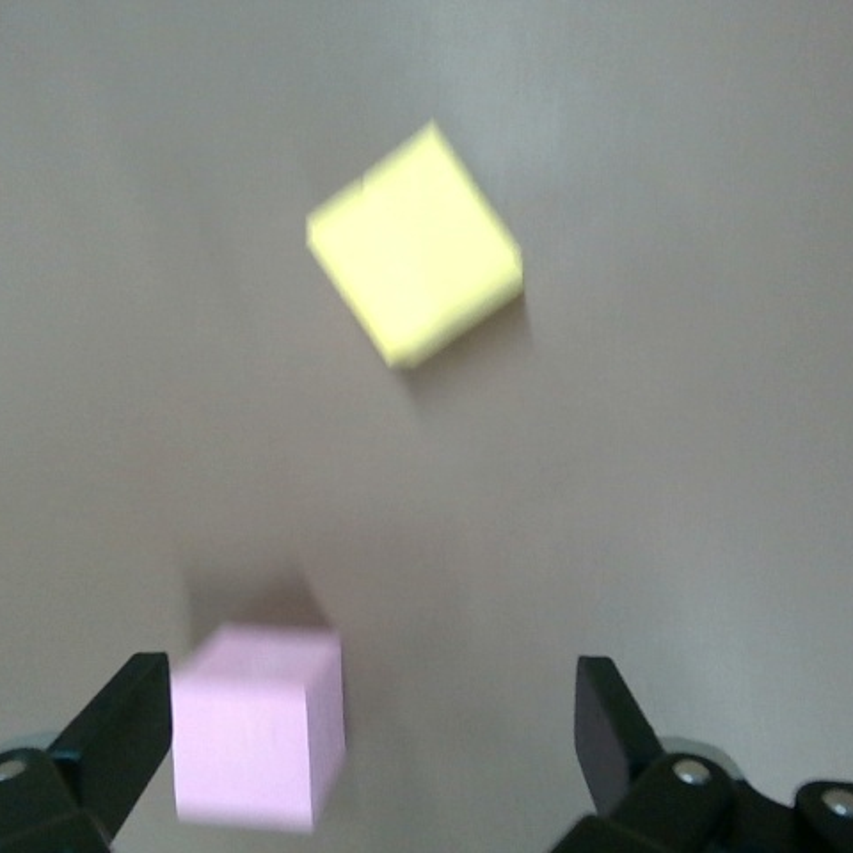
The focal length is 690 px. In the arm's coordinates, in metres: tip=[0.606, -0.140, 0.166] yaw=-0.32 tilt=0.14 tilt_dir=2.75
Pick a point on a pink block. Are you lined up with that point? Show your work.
Pink block: at (262, 725)
Spot straight below the gripper: (446, 534)
Offset right in the picture ≈ -0.074 m
Offset up in the picture ≈ -0.071 m
Picture right, in the arm's axes = (cos(yaw), sin(yaw)) = (cos(-0.32), sin(-0.32)) = (0.949, -0.315)
Picture up, in the arm's axes = (-sin(yaw), cos(yaw)) = (0.315, 0.949)
Move = offset right × picture right + offset up × picture up = -0.074 × (0.949, -0.315) + (-0.071) × (0.315, 0.949) = (-0.093, -0.044) m
New position = tip + move = (0.606, -0.140) + (-0.093, -0.044) = (0.513, -0.184) m
Distance to move = √((-0.093)² + (-0.044)²) = 0.103 m
Lined up (within 0.02 m)? 0.103 ≥ 0.02, so no
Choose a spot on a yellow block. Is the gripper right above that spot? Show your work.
Yellow block: at (414, 267)
Spot straight below the gripper: (446, 534)
Offset right in the picture ≈ -0.003 m
Offset up in the picture ≈ 0.118 m
Picture right, in the arm's axes = (cos(yaw), sin(yaw)) = (cos(-0.32), sin(-0.32)) = (0.949, -0.315)
Picture up, in the arm's axes = (-sin(yaw), cos(yaw)) = (0.315, 0.949)
Move = offset right × picture right + offset up × picture up = -0.003 × (0.949, -0.315) + 0.118 × (0.315, 0.949) = (0.034, 0.113) m
New position = tip + move = (0.606, -0.140) + (0.034, 0.113) = (0.640, -0.027) m
Distance to move = √(0.034² + 0.113²) = 0.118 m
Lined up (within 0.02 m)? 0.118 ≥ 0.02, so no
